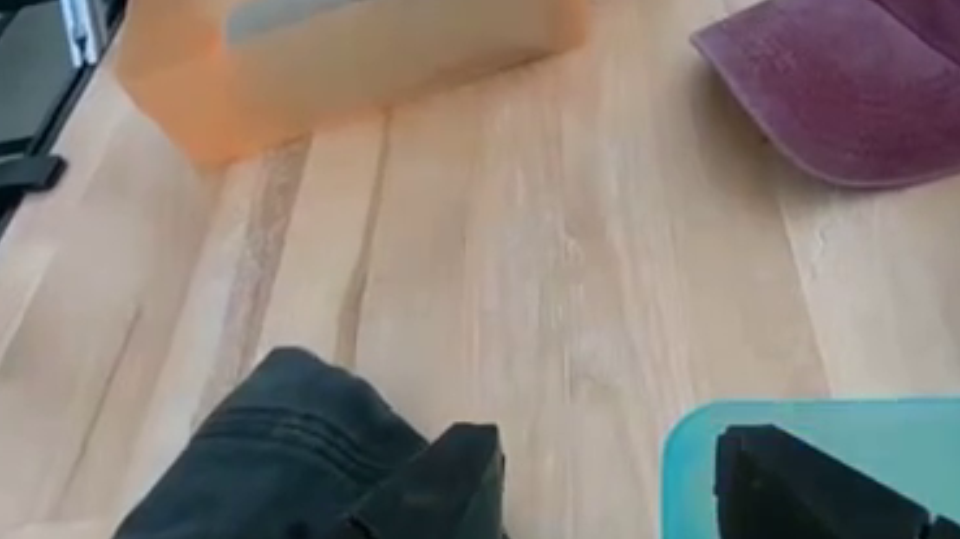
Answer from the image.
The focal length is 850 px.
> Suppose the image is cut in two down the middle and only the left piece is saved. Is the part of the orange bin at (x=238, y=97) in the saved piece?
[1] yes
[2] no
1
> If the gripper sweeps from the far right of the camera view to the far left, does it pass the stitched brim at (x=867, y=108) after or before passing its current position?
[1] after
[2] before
2
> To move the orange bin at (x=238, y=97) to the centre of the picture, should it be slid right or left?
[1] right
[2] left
1
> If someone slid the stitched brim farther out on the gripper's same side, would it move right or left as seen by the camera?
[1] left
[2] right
2
